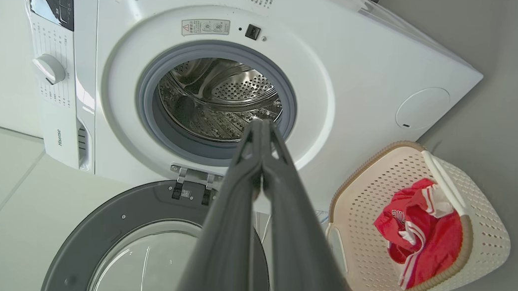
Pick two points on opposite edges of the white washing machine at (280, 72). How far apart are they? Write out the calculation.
Physical size ≈ 86.1 cm
Edges: (36, 68), (481, 77)
Size in the image = √((481 − 36)² + (77 − 68)²) = 445 px
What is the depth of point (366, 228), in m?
0.610
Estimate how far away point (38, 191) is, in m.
1.280
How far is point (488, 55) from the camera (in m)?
0.503
